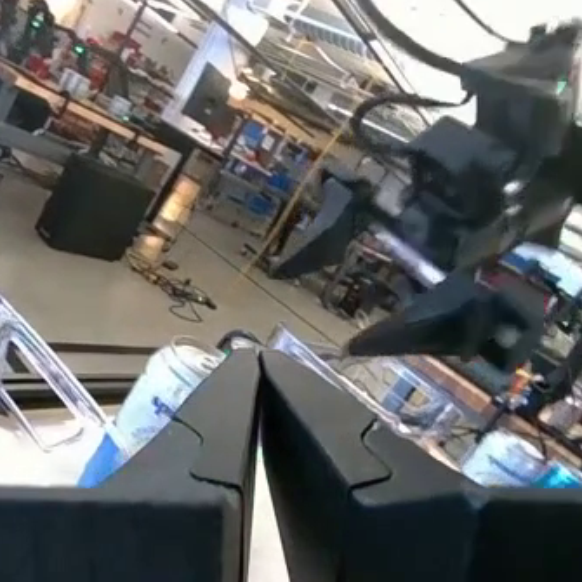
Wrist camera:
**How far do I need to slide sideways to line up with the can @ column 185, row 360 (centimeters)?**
2.8 centimeters to the left

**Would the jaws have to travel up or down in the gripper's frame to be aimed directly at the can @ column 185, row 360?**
Down

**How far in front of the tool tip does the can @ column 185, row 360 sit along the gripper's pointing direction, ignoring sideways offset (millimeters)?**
About 209 millimeters

